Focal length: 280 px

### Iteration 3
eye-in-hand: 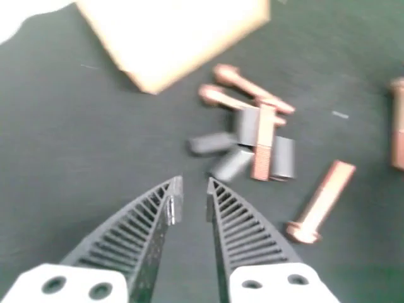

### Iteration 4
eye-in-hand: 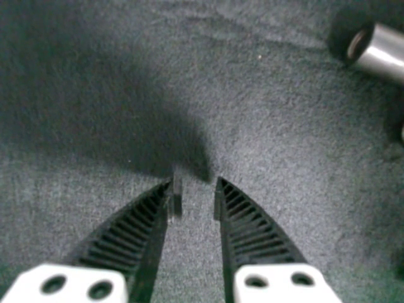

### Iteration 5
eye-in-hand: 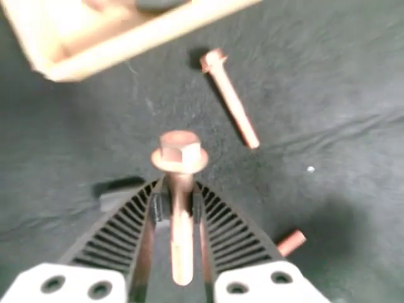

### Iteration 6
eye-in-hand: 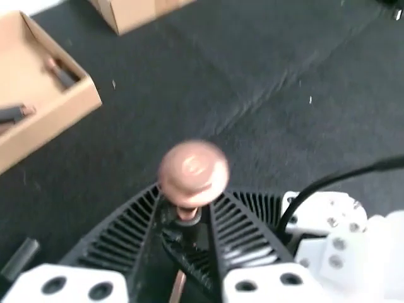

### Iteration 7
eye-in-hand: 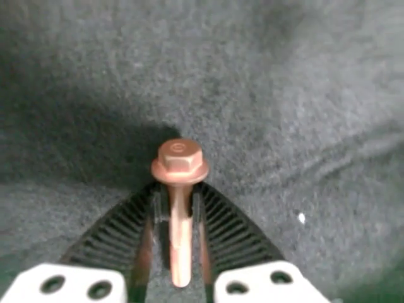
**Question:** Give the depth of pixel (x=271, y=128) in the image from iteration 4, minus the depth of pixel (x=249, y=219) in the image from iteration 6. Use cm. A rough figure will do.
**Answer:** 3cm

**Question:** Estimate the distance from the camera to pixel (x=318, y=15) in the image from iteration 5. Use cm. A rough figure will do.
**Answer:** 20cm

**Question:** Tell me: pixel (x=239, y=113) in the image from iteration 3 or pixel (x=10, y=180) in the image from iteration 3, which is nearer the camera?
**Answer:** pixel (x=239, y=113) in the image from iteration 3

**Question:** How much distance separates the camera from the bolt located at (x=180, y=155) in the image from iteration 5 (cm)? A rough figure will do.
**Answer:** 10cm

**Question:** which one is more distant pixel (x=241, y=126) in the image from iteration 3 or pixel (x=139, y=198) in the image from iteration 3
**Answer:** pixel (x=241, y=126) in the image from iteration 3

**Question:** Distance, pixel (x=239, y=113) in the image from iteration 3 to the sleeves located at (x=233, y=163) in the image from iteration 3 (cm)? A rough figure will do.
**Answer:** 5cm

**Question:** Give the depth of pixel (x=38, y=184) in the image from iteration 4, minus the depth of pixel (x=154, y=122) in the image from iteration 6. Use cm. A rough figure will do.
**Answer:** -19cm

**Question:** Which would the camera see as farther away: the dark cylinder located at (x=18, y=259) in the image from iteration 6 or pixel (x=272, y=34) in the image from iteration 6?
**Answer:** pixel (x=272, y=34) in the image from iteration 6

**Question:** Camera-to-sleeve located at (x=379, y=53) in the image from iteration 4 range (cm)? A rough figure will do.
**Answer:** 11cm

